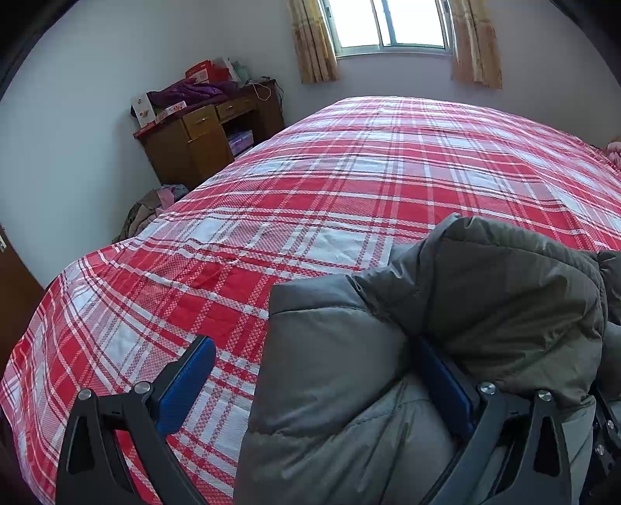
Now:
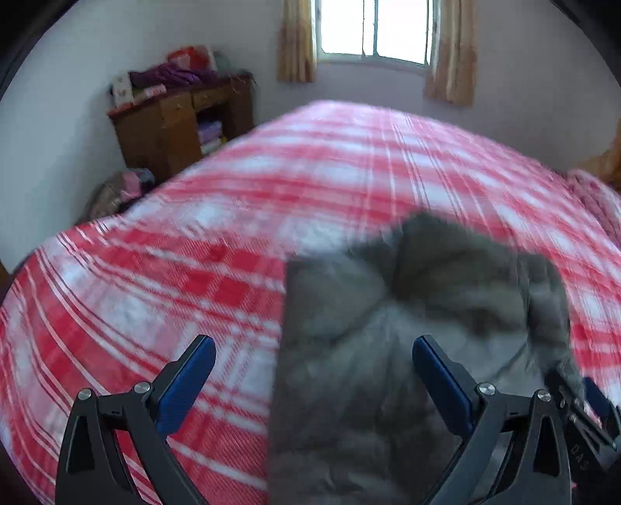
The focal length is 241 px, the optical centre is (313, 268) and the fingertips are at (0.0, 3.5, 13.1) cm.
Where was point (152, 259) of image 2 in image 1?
[148, 283]
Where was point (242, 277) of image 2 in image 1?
[233, 302]
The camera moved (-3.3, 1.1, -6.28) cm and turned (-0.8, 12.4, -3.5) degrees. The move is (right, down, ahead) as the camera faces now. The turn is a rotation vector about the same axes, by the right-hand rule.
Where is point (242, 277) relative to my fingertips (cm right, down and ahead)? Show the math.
Same point in image 1: (233, 302)
Lens distortion: small
Corrected for the turn = (233, 302) rotated by (0.8, -12.4, 3.5) degrees = (168, 295)
Parallax in x = 168 - 242 = -74 px
Pixels from centre = 168 - 313 = -145 px
Depth = (focal length × move right - pixels from centre × move ahead) / parallax = (241 × (-3.3) - (-145) × (-6.28)) / (-74) = (-795.3 - 910.6) / (-74) = -1705.9 / (-74) = 23.1 cm
Right of the camera ≈ -7.1 cm
Down from the camera ≈ 0.9 cm
From the fingertips = (right, down, depth) - fingertips = (-7.1, 0.9, 23.1) - (0.0, 3.5, 13.1) = (-7.1, -2.6, 10.0) cm
If I closed now, would that point be between the fingertips? no
